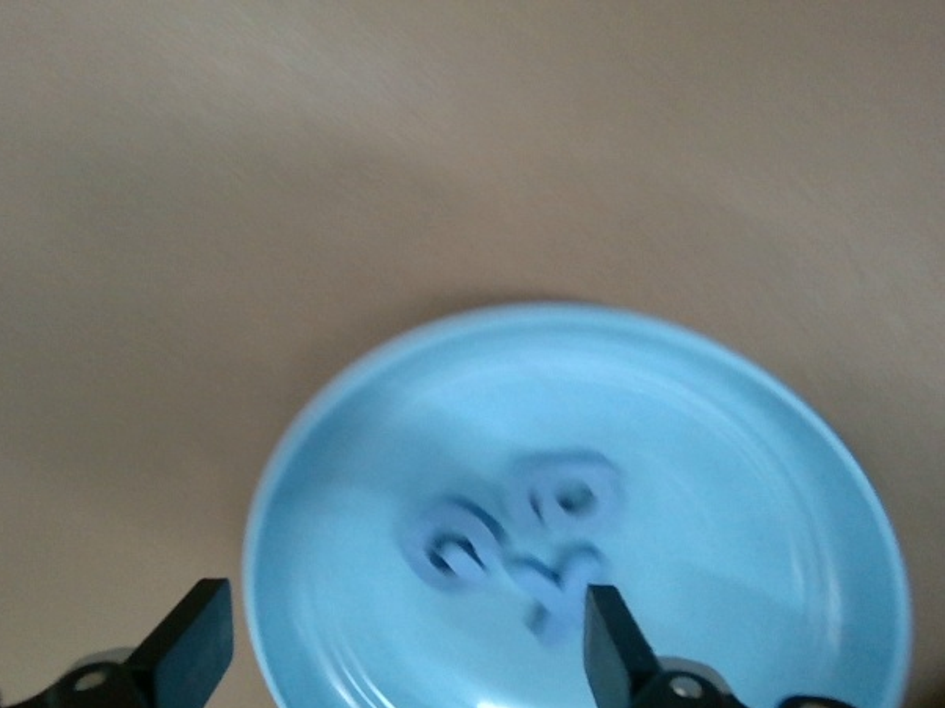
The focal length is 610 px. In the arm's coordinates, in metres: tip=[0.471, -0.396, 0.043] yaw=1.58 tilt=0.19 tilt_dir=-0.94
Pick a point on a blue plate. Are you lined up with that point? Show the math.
Blue plate: at (747, 548)
Going straight down, the gripper lands at: (434, 547)
Gap right in the picture: about 0.098 m
Gap up in the picture: about 0.005 m
Picture right, in the arm's axes = (cos(yaw), sin(yaw)) = (cos(1.58), sin(1.58)) = (-0.009, 1.000)
Picture up, in the arm's axes = (-sin(yaw), cos(yaw)) = (-1.000, -0.009)
Move = gap right * picture right + gap up * picture up = 0.098 * (-0.009, 1.000) + 0.005 * (-1.000, -0.009) = (-0.006, 0.098) m
New position = tip + move = (0.471, -0.396) + (-0.006, 0.098) = (0.465, -0.298) m
Distance to move = sqrt((-0.006)^2 + 0.098^2) = 0.098 m
Lined up (within 0.02 m)? 0.098 >= 0.02, so no
